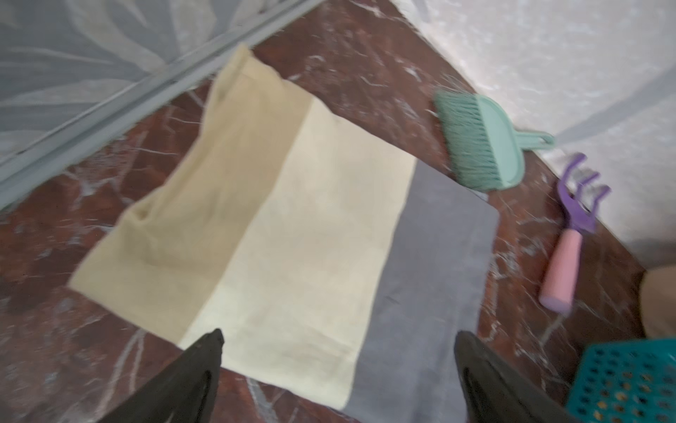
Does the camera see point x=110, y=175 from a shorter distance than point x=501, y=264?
Yes.
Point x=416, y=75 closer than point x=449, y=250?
No.
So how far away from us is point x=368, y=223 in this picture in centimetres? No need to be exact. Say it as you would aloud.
Twenty centimetres.
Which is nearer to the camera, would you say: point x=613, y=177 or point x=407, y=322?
Point x=407, y=322.
